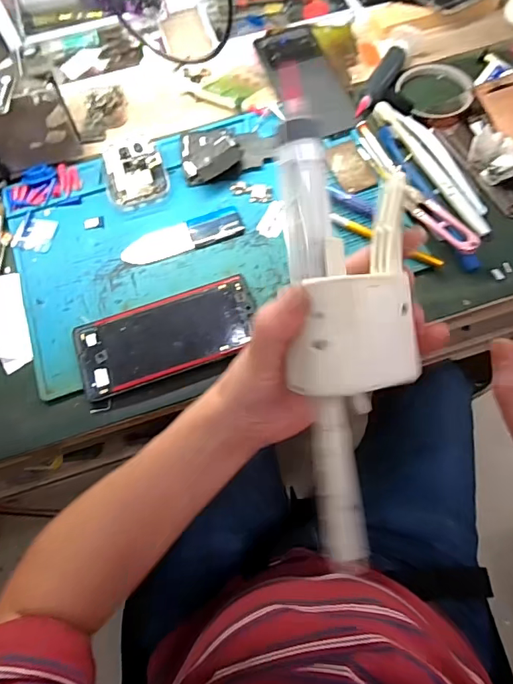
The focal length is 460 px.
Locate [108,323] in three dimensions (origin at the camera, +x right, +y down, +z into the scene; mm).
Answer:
(-135, -17, 420)

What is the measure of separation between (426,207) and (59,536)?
42.7 centimetres

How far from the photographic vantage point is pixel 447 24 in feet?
1.792

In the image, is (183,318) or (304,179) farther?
(183,318)

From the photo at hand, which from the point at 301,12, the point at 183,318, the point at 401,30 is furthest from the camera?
the point at 301,12

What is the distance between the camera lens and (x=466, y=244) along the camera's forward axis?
1.378 feet

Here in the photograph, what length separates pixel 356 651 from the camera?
350mm

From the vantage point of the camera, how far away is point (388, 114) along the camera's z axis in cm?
49.6

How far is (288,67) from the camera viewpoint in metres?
0.533

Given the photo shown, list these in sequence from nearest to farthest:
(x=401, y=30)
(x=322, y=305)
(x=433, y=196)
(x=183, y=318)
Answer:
1. (x=322, y=305)
2. (x=183, y=318)
3. (x=433, y=196)
4. (x=401, y=30)

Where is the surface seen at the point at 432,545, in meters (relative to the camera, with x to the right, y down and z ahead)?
(0.205, 0.237, 0.537)

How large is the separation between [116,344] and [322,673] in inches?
11.85

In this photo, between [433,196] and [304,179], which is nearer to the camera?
[304,179]

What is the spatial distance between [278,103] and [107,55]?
0.752 feet

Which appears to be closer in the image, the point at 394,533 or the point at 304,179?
the point at 304,179

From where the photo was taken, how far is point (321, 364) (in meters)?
0.230

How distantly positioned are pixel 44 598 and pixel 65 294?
0.841 ft

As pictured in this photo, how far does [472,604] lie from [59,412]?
0.501 meters

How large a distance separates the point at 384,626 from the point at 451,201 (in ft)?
1.296

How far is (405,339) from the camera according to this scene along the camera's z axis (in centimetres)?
24.8

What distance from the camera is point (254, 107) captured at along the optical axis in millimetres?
512

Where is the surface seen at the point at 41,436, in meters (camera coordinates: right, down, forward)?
(-0.183, 0.080, 0.391)

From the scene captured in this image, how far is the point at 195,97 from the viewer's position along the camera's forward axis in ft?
1.730
